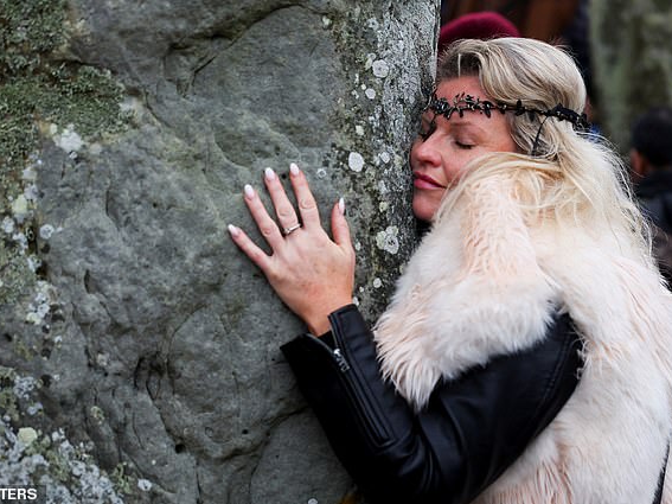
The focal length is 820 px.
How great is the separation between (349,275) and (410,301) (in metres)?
0.18

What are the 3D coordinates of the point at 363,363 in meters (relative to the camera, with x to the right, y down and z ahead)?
(0.07, 0.28, 2.03)

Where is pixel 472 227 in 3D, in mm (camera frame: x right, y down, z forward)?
(353, -64, 2127)

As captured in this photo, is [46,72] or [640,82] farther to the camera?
[640,82]

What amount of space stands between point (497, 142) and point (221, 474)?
1202 millimetres

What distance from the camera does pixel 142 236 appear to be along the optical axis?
204 centimetres

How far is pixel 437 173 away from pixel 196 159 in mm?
694

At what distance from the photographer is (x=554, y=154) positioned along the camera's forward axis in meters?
2.36

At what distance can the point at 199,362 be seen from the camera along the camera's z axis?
209cm

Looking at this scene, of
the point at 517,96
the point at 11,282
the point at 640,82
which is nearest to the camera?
the point at 11,282

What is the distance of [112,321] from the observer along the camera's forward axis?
79.8 inches

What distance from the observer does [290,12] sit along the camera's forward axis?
7.13 ft

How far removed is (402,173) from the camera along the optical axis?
7.75ft

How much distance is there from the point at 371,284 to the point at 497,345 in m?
0.44

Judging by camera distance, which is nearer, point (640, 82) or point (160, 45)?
point (160, 45)

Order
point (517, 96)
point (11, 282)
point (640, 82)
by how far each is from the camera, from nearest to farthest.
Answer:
point (11, 282) → point (517, 96) → point (640, 82)

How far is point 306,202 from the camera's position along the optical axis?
7.08 ft

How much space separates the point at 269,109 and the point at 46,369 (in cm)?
87

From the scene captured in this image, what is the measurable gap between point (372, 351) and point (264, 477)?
45 cm

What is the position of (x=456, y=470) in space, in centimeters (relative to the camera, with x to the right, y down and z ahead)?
(29, 52, 195)

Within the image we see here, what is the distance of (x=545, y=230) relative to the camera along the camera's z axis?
2.18m

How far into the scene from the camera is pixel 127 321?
6.67 feet
